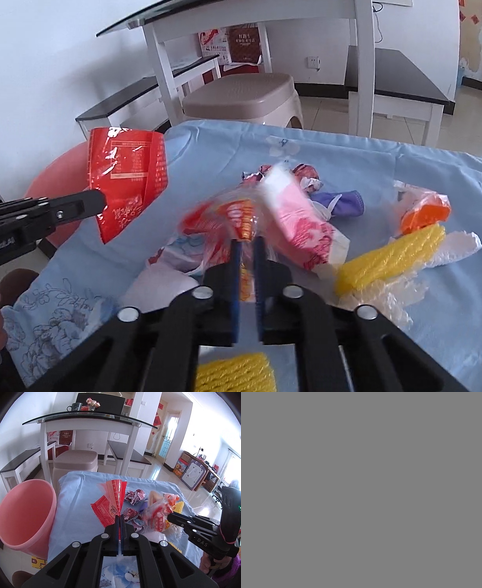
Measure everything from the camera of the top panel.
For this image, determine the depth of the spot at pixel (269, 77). ~25.3 in
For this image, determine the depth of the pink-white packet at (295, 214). ~5.7 in
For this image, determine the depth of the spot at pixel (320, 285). ~6.7 in
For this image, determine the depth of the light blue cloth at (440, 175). ~8.1 in
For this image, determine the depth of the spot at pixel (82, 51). ~33.0 in
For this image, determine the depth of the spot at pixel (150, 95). ~38.4 in
